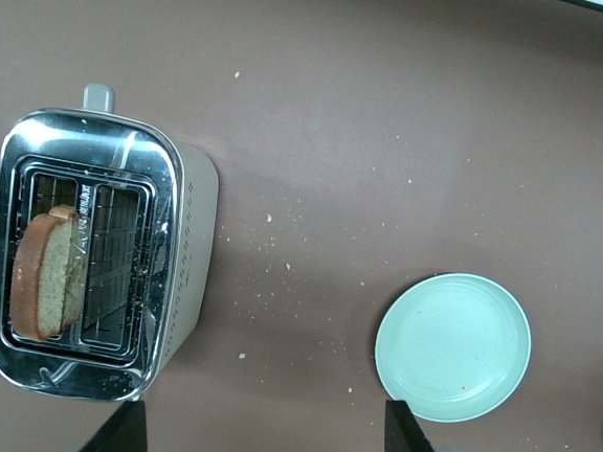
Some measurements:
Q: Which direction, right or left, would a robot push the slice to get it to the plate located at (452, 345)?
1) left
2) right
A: 2
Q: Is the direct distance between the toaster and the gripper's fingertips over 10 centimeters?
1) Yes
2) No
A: 1
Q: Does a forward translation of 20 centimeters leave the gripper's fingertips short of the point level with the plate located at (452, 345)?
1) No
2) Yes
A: 2
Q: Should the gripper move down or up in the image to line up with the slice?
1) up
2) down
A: 1
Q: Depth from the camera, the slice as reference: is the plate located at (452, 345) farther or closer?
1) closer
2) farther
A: 2
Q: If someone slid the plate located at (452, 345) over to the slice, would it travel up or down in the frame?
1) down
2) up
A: 2
